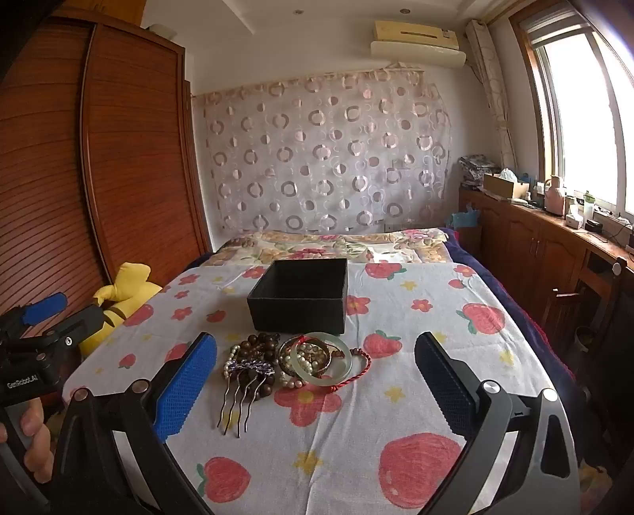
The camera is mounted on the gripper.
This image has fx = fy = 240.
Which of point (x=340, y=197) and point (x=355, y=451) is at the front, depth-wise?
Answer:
Point (x=355, y=451) sits closer.
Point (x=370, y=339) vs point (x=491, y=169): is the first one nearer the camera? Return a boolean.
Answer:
True
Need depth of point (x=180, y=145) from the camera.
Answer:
Depth: 1.11 meters.
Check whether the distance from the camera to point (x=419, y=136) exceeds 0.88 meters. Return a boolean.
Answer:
True
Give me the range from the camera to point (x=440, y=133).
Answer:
1.72 meters or so.
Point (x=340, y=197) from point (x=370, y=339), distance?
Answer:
My estimate is 1.95 meters.
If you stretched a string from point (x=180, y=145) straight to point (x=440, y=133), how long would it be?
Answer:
approx 2.03 meters
